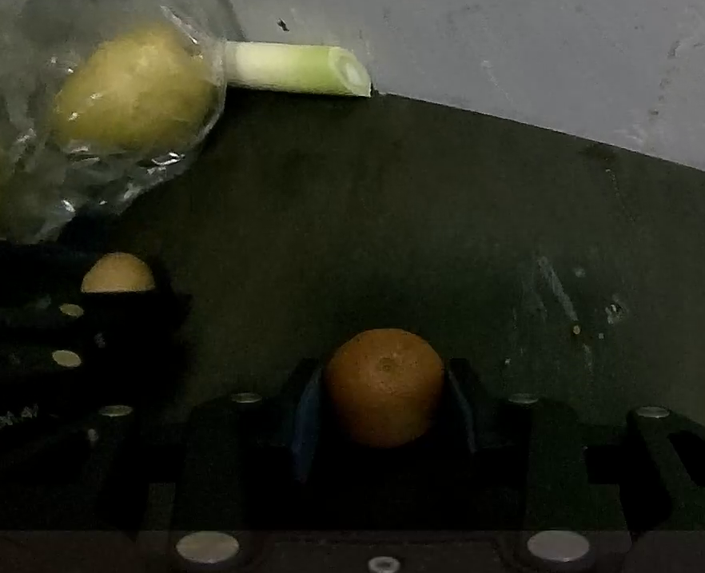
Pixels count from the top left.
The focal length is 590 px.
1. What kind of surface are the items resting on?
A dark, flat surface
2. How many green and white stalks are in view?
There is one green and white stalk.
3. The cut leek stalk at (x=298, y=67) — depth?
Depth: 233 millimetres.
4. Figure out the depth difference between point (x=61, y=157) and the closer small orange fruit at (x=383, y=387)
That's about 76 millimetres.
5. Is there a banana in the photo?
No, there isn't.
